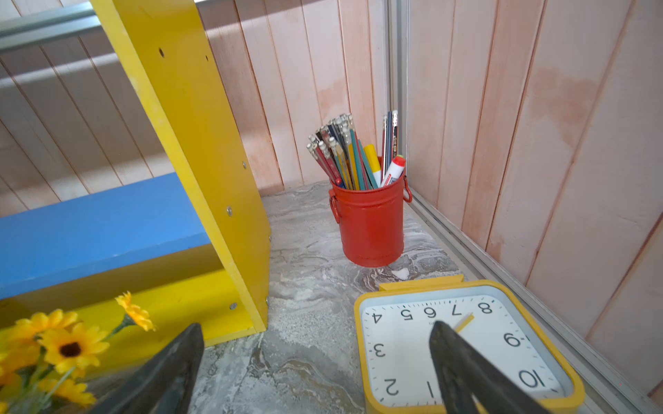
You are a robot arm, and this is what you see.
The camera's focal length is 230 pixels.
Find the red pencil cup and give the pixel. (371, 226)
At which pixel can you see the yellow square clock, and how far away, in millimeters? (409, 351), 204 millimeters
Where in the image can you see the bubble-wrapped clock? The camera can't see the bubble-wrapped clock from here.
